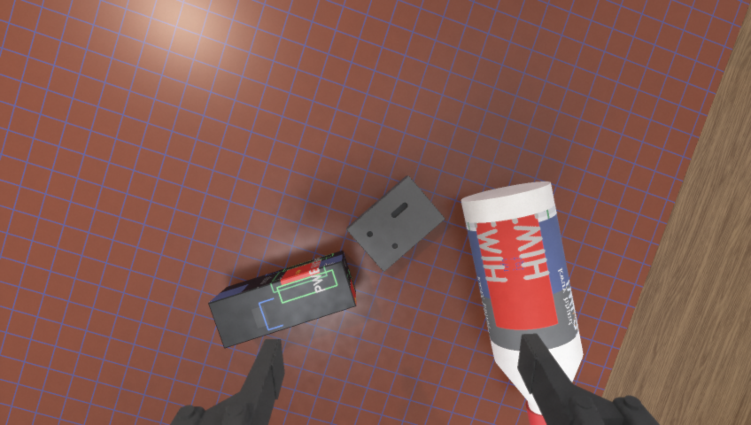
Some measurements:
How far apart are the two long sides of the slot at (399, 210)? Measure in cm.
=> 0.5 centimetres
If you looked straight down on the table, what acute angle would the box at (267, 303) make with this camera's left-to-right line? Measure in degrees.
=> 17°
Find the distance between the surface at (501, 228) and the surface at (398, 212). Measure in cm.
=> 7.7 centimetres
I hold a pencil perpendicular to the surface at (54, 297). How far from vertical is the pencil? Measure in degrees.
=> 0°
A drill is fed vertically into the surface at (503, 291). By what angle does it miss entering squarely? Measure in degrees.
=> 46°
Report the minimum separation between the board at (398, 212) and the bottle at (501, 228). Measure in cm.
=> 1.4 centimetres
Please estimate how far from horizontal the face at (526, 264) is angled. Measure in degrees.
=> 12°
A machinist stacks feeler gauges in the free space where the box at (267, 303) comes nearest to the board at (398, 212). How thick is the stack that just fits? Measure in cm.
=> 1.4 centimetres
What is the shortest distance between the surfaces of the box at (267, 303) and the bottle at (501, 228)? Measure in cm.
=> 8.8 centimetres
